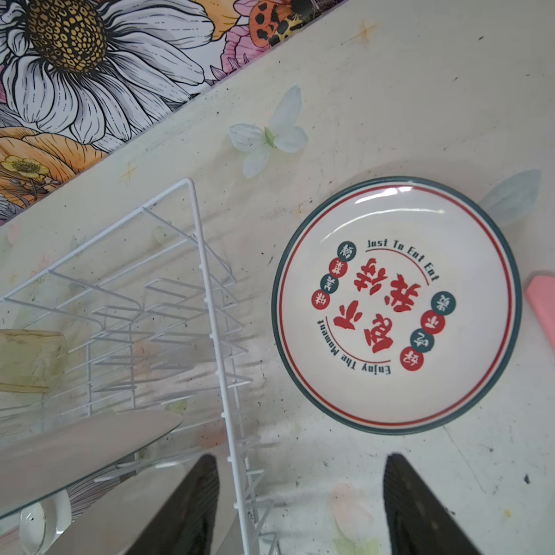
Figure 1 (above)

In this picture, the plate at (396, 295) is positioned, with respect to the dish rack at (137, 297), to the right.
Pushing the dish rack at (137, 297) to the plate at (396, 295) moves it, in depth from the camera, closer
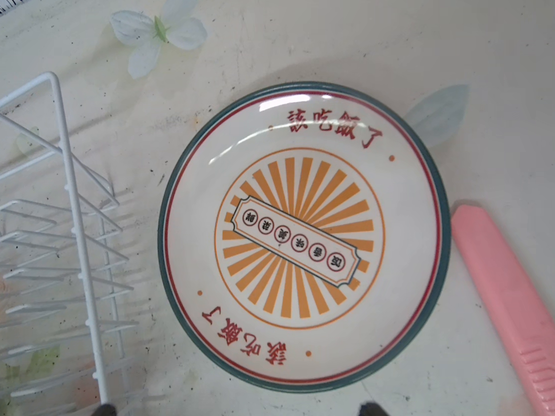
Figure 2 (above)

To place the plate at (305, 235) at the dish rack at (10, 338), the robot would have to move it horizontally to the left in the image.
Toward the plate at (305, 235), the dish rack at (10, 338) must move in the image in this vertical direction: up.
